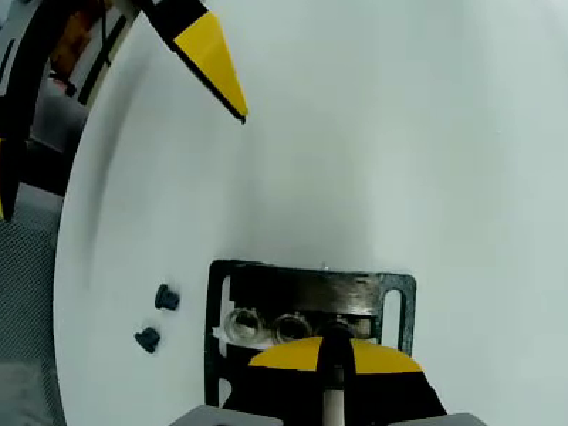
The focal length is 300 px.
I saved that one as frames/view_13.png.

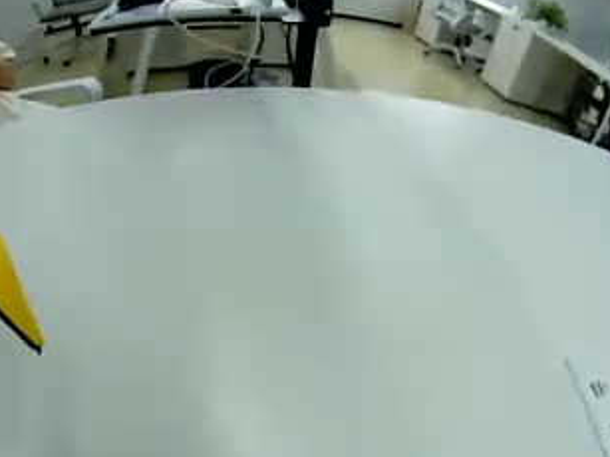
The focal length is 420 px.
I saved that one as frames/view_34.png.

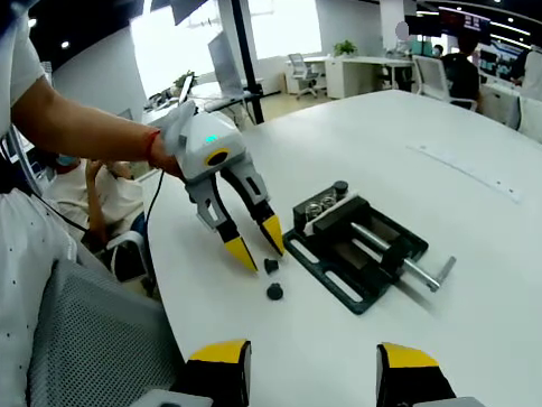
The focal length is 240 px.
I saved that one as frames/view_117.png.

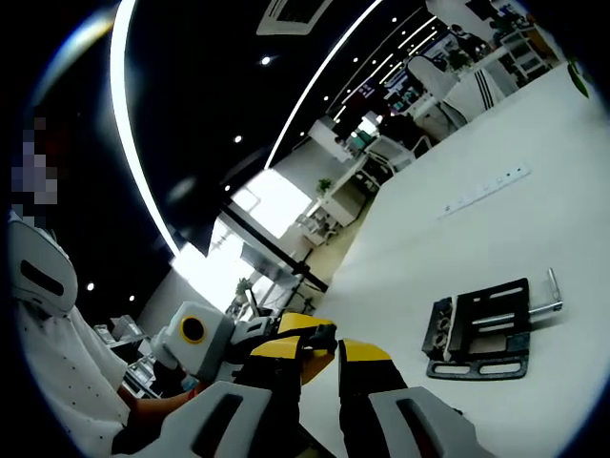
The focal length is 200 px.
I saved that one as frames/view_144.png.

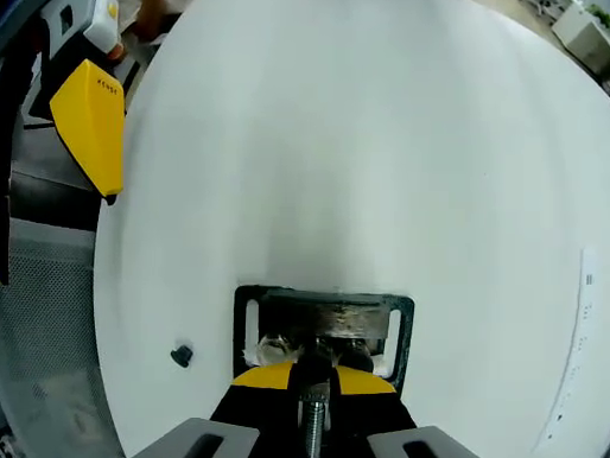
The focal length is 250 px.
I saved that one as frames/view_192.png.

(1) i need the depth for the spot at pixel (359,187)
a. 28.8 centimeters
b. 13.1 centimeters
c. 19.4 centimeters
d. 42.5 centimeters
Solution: c
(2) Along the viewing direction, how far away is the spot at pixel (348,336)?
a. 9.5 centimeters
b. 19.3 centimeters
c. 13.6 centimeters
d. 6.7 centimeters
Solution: c
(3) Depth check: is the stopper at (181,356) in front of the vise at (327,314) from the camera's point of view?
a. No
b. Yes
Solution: a
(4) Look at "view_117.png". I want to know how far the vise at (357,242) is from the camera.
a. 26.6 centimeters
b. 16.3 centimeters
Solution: a
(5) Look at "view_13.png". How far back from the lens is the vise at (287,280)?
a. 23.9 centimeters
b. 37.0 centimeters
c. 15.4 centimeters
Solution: c
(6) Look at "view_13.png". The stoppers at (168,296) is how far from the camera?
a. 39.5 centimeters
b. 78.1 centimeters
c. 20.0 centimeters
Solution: c
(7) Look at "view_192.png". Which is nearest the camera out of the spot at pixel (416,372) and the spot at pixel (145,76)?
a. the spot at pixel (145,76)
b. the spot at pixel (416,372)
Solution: b
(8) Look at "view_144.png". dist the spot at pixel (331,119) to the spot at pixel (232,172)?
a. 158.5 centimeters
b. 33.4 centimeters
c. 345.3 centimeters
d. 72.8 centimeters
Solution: c
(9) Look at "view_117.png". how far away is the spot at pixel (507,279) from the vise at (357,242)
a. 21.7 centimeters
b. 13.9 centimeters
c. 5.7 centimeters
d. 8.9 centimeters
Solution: a
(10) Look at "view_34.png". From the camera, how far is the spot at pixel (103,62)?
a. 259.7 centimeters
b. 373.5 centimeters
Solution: a
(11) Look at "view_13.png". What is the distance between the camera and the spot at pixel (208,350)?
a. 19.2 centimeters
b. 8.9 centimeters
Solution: a
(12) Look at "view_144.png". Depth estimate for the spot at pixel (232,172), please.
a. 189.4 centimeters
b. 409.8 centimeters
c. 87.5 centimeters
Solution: b
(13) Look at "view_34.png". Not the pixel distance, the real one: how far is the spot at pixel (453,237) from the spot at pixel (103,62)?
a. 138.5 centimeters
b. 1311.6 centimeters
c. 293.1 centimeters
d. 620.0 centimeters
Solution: c
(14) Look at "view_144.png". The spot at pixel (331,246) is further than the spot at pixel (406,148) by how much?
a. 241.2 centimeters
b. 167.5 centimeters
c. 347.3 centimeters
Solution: a
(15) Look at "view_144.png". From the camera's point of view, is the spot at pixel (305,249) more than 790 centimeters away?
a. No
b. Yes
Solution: a
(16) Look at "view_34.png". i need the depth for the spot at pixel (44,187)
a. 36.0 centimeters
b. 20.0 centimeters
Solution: a
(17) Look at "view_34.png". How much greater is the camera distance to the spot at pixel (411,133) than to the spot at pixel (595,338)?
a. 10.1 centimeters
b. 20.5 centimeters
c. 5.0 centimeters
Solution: b
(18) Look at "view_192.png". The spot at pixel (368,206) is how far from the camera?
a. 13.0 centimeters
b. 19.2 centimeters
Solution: b
